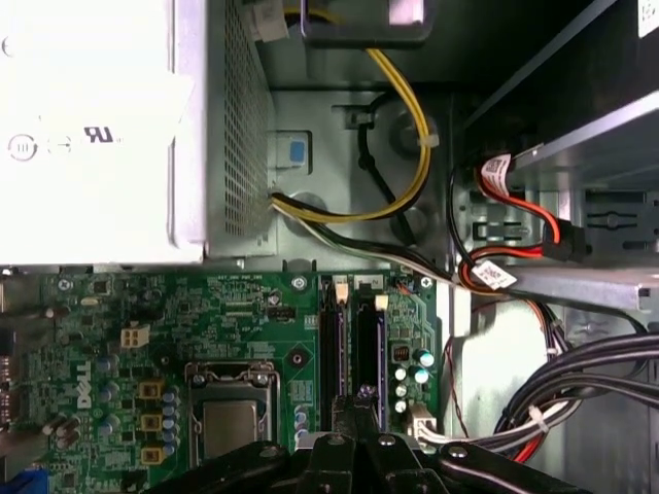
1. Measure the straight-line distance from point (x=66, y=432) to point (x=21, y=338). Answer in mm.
~61 millimetres.
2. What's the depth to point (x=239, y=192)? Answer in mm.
~131 millimetres.
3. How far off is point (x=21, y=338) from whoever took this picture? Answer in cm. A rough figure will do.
~21 centimetres.
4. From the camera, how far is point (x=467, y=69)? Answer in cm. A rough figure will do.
~21 centimetres.
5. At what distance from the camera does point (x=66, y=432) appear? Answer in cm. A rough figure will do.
~23 centimetres.
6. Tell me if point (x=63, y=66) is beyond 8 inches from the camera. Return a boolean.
False
